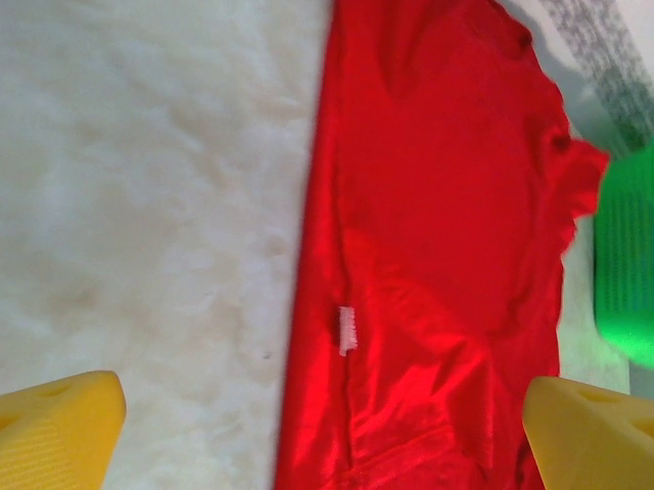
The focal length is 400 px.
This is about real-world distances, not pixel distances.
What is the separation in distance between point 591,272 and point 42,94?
2.326ft

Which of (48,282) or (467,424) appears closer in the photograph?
(48,282)

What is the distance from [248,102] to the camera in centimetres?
25.8

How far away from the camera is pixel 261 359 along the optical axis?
0.785 ft

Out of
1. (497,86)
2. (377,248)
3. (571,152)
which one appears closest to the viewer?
(377,248)

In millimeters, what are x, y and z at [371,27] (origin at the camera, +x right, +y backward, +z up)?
(43, -337, 187)

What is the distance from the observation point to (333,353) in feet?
0.887

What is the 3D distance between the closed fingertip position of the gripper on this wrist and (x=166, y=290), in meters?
0.142

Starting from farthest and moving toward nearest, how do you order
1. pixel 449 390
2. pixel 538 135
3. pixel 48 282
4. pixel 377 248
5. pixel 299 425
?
pixel 538 135 → pixel 449 390 → pixel 377 248 → pixel 299 425 → pixel 48 282

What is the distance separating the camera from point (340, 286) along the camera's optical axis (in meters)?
0.281

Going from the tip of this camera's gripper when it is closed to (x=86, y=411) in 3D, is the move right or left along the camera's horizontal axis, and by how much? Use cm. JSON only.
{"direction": "left", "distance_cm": 4.9}

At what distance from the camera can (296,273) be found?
10.41 inches

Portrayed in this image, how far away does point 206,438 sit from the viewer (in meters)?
0.213

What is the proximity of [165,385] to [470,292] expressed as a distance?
290 millimetres

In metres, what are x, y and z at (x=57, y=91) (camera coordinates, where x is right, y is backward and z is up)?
(-0.125, -0.190, 0.075)

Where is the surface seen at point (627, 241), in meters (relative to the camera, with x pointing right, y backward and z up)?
(0.464, -0.599, 0.011)

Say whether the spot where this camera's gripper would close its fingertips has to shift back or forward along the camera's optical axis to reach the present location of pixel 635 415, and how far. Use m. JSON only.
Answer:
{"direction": "back", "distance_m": 0.022}

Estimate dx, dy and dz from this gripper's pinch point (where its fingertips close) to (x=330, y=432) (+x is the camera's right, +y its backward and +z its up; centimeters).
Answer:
(0.6, -16.7, -8.6)

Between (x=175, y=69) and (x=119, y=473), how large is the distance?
0.695ft

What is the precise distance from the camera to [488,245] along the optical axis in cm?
41.9

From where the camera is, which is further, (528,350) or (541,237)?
(541,237)

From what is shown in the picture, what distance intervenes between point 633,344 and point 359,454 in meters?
0.521

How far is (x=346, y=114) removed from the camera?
0.306 meters

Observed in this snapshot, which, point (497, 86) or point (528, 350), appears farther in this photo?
point (497, 86)

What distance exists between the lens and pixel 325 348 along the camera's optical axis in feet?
0.871

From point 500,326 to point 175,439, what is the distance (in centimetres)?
33.2

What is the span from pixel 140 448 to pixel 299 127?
8.50 inches
